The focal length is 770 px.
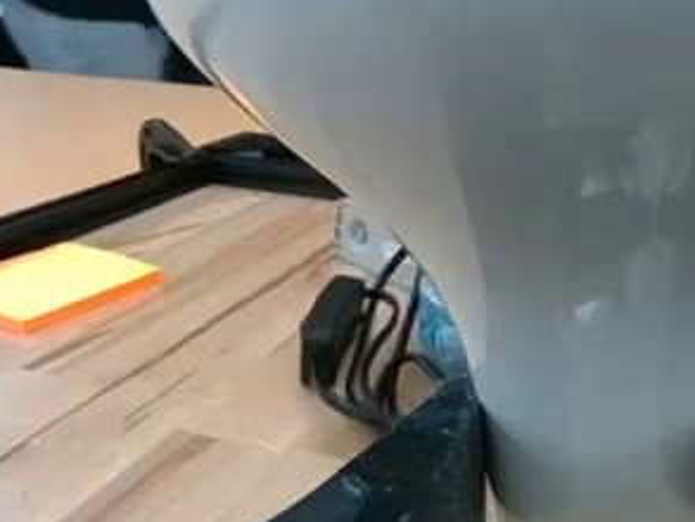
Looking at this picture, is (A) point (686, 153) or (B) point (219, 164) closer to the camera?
(A) point (686, 153)

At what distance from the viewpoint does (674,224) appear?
0.219ft

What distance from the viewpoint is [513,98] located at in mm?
62

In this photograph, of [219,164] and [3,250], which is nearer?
[3,250]

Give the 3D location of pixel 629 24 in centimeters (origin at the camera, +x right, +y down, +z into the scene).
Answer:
(2.1, -1.7, 5.4)

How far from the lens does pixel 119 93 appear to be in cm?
99.1

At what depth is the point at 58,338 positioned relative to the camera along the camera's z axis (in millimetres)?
374

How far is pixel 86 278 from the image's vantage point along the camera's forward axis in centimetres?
42.0

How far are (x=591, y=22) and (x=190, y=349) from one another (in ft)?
1.04

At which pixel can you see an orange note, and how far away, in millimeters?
[46,285], 415 millimeters

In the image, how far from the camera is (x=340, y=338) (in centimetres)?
30.1

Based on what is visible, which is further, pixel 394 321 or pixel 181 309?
pixel 181 309

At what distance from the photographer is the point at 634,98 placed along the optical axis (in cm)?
5.8

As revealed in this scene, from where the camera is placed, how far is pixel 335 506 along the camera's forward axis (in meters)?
0.07

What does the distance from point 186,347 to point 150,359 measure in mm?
16

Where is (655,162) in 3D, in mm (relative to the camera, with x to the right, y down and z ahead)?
(26, -9, 62)

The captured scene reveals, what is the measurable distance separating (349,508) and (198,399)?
25.4 centimetres

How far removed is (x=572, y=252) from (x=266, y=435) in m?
0.23
